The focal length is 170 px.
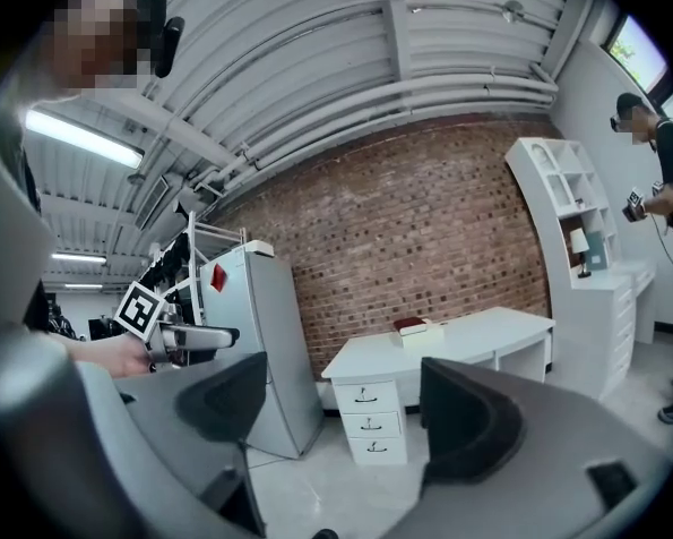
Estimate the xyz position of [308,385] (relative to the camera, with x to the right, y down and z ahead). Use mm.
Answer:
(-239, 969, 1252)

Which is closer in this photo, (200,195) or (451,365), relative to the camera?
(451,365)

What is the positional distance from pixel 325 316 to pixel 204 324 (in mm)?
975

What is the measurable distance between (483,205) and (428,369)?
1.642 meters

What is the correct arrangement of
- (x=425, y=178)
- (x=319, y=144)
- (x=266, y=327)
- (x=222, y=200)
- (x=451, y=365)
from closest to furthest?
(x=451, y=365) < (x=266, y=327) < (x=425, y=178) < (x=319, y=144) < (x=222, y=200)

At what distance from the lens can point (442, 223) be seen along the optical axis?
118.8 cm

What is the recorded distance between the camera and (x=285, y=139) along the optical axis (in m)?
1.443

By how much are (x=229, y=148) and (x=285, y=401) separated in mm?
2491

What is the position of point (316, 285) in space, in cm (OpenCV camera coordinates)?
(-17.8, 14.3, 147.5)

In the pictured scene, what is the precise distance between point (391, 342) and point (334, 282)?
26.07 inches

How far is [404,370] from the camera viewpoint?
25.69 inches

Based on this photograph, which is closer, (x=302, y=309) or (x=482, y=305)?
(x=482, y=305)

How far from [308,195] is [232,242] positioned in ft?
3.082

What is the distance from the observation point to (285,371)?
3.470ft

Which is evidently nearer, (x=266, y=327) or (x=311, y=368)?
(x=266, y=327)

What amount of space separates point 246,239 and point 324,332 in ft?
4.182

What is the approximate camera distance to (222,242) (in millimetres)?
1556

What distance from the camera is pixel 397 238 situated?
4.239ft

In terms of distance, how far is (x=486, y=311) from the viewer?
999mm

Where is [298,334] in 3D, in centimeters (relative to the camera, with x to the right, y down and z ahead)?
(-31.9, 53.8, 134.1)

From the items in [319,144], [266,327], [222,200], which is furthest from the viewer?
[222,200]

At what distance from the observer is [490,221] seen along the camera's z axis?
1.064 meters

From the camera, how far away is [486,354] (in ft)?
1.824
